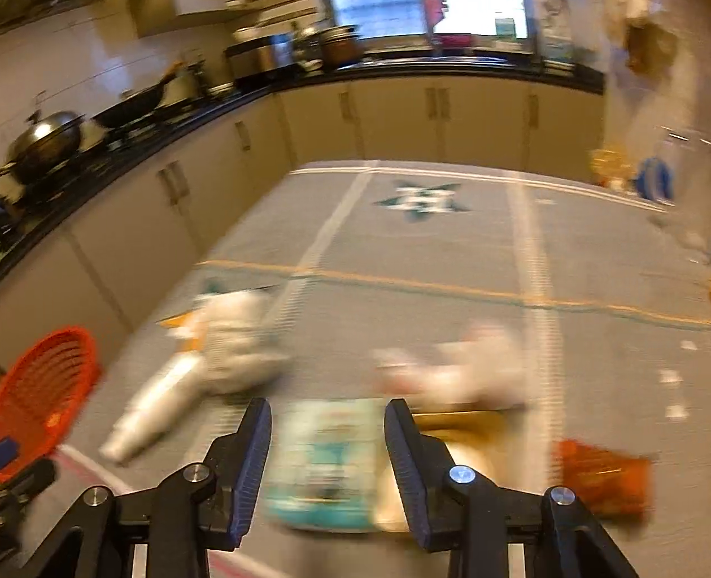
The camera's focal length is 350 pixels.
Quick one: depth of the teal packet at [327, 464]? 164 mm
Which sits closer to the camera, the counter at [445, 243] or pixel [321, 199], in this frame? the counter at [445, 243]
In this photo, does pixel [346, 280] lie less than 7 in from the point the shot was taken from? nope
